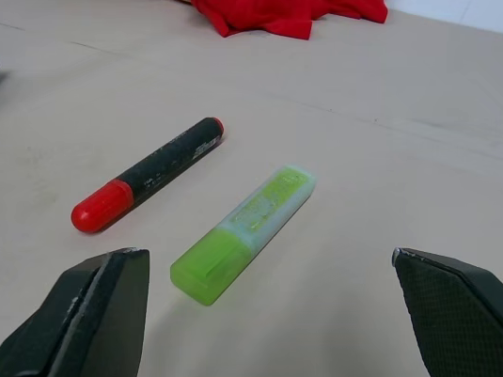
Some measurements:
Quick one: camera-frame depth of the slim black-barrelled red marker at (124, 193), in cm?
Looks like 19.0 cm.
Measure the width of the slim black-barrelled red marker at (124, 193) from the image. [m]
It's about 0.018 m across.
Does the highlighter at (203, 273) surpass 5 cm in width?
no
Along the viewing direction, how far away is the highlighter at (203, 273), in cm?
Approximately 16.3 cm.
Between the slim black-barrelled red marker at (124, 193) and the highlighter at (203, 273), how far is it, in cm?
It comes to 6.3 cm.
